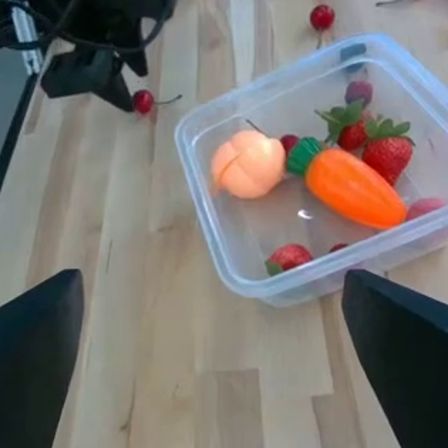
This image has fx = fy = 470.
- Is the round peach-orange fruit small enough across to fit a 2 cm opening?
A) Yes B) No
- B) No
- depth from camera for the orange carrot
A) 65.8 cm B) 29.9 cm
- B) 29.9 cm
